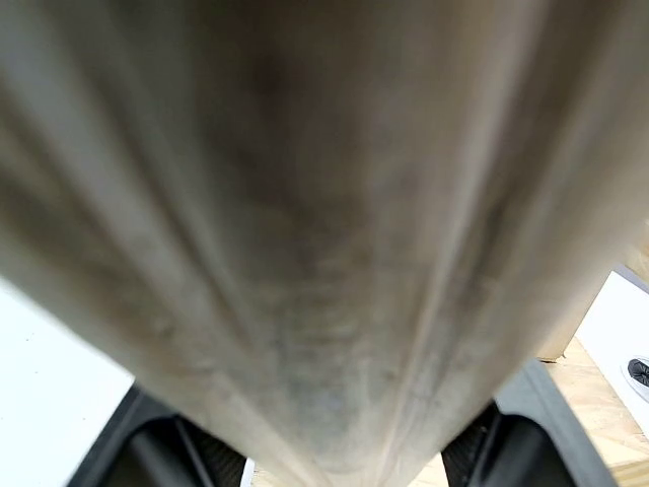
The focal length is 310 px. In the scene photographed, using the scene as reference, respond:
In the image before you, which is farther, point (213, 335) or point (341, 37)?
point (213, 335)

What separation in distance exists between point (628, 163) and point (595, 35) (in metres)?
0.02

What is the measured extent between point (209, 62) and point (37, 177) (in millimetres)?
29

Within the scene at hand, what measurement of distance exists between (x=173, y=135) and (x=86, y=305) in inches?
1.28

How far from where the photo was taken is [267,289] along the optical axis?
0.05m

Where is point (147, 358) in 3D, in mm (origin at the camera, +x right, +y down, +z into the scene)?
(-33, 18, 55)

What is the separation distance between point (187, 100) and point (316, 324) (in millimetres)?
34

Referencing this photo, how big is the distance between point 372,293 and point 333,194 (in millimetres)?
16

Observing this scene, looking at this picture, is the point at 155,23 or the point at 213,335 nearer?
the point at 155,23

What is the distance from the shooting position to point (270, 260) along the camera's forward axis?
4.2 cm

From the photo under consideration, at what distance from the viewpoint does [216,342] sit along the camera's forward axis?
5.3 cm

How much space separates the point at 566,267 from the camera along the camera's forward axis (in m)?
0.05

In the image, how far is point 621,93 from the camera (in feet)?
0.12

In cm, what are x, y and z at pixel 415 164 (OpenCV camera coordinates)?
(0.9, -1.1, 3.6)

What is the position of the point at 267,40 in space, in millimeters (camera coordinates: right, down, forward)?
(-7, -23, 33)

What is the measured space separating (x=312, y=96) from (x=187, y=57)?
14mm

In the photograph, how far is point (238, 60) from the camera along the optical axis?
33 mm

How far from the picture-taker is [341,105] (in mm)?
33

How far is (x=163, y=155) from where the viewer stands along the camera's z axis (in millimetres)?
35

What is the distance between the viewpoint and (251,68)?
3.3cm
